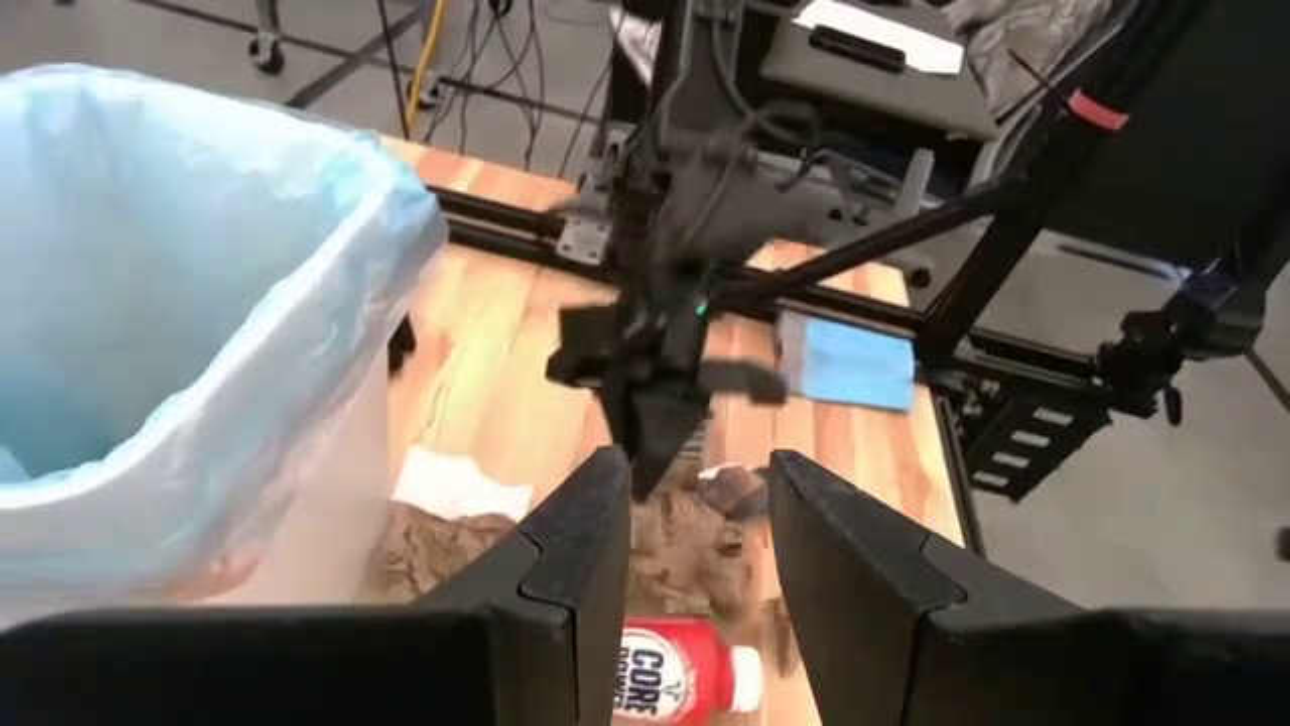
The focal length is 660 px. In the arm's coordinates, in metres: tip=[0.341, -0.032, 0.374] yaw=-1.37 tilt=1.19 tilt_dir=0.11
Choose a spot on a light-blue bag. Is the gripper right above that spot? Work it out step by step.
Light-blue bag: at (182, 303)
Where the gripper would land: below the image
Gap right in the image ≈ -0.240 m
Gap up in the image ≈ 0.228 m
Image right, in the arm's axes = (cos(yaw), sin(yaw)) = (cos(-1.37), sin(-1.37)) = (0.199, -0.980)
Image up, in the arm's axes = (-sin(yaw), cos(yaw)) = (0.980, 0.199)
Move = gap right · image right + gap up · image up = -0.240 · (0.199, -0.980) + 0.228 · (0.980, 0.199) = (0.176, 0.281) m
Goal = tip + move = (0.341, -0.032) + (0.176, 0.281) = (0.517, 0.249) m
Distance to move = √(0.176² + 0.281²) = 0.332 m
Lined up (within 0.02 m)? 0.332 ≥ 0.02, so no
